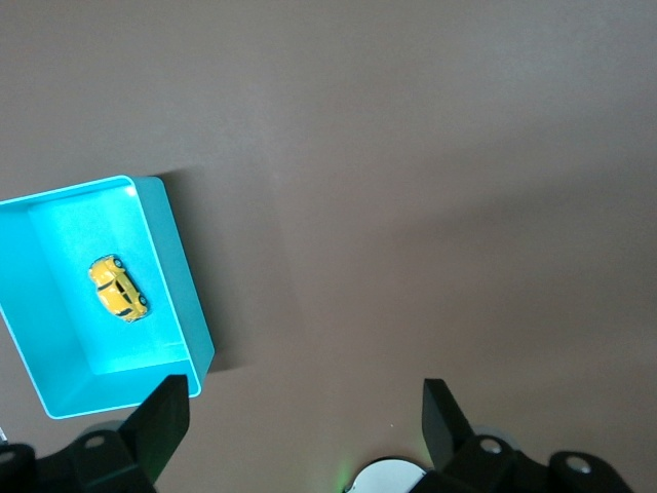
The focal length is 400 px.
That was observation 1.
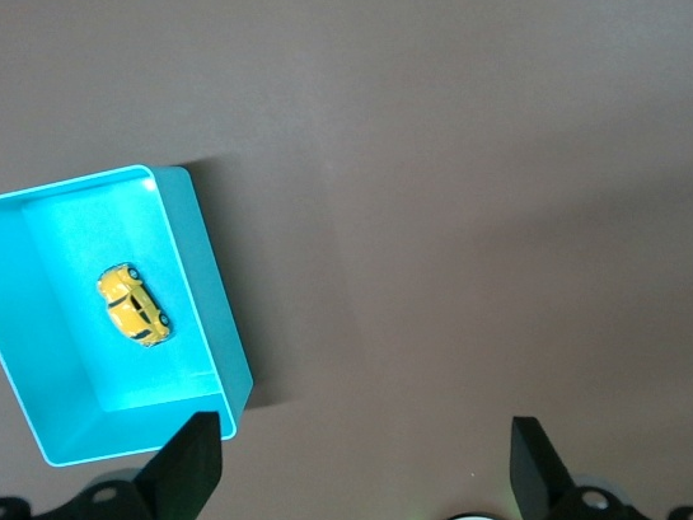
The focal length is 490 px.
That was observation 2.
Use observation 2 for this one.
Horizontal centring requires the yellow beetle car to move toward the right.
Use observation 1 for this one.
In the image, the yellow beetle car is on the left.
